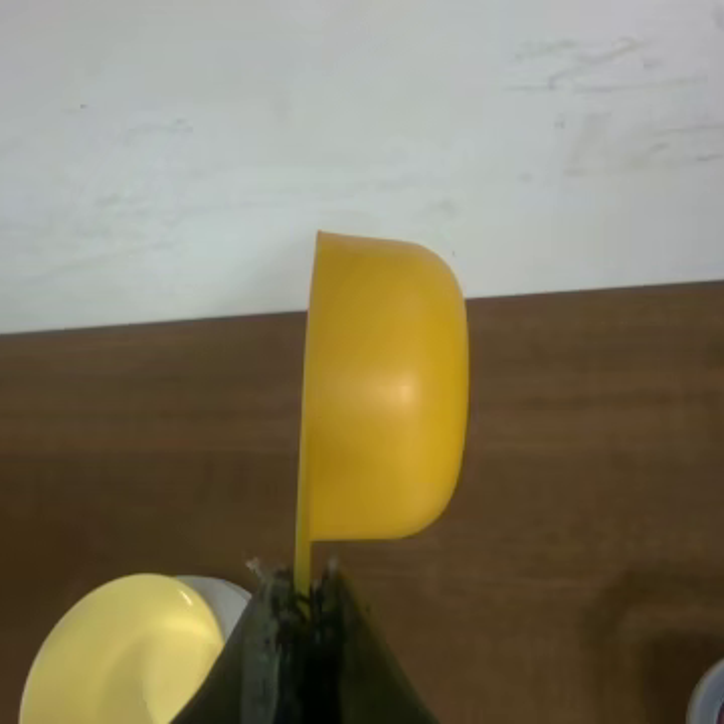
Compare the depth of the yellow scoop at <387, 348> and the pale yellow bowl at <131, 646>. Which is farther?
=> the pale yellow bowl
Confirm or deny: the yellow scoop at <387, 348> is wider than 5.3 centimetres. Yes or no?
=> no
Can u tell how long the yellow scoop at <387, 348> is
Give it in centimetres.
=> approximately 5.0 centimetres
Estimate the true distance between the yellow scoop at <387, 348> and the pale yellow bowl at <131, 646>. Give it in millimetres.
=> approximately 366 millimetres
